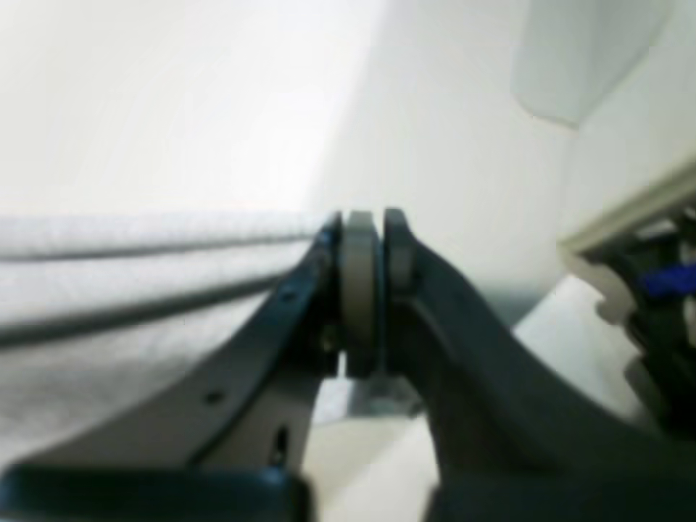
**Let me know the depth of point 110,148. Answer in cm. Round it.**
about 29 centimeters

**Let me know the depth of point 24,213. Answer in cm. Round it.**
about 26 centimeters

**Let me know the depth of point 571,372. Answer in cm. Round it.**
about 26 centimeters

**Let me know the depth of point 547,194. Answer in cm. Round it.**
about 30 centimeters

